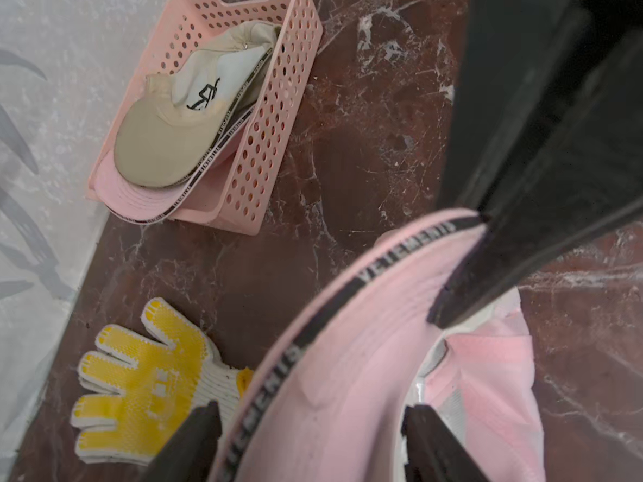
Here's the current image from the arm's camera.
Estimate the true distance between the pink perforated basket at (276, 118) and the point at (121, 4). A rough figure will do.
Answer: ~14 inches
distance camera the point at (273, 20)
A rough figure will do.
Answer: ~18 inches
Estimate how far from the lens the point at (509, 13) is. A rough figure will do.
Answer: ~3 inches
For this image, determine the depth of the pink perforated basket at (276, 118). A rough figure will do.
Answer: ~16 inches
